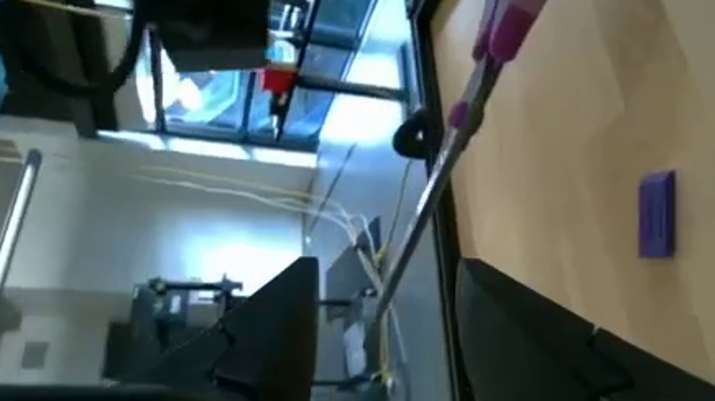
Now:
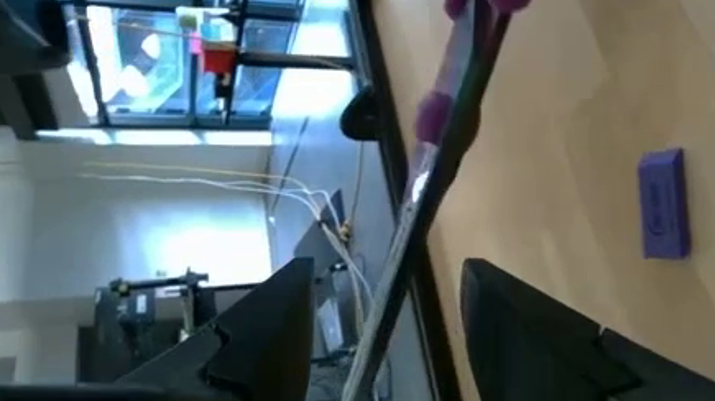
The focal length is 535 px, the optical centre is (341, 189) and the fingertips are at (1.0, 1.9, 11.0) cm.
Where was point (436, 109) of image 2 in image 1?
[459, 112]
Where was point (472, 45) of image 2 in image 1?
[483, 75]
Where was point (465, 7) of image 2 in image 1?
[483, 56]
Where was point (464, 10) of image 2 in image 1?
[482, 58]
